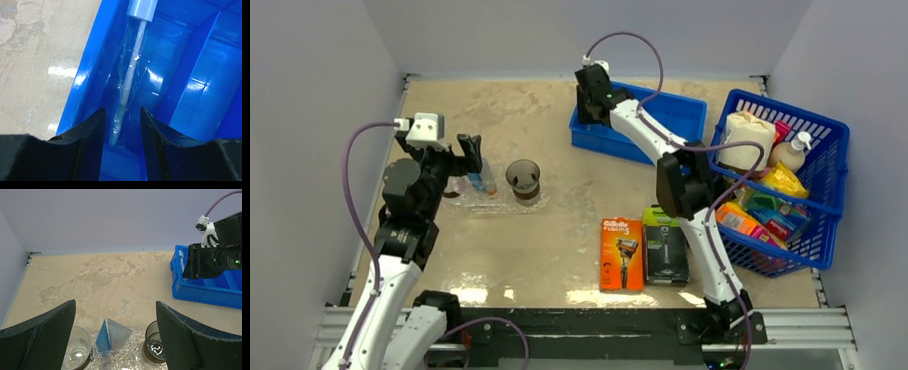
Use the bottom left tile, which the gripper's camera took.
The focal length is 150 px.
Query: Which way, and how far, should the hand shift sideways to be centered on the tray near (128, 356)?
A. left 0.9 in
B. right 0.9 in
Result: B
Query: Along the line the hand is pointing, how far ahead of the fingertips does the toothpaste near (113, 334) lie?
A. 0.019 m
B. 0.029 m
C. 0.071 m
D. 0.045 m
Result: B
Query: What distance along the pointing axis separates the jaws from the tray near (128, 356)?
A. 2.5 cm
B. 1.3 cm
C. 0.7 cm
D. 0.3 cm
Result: A
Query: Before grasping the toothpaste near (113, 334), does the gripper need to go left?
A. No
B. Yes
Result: B
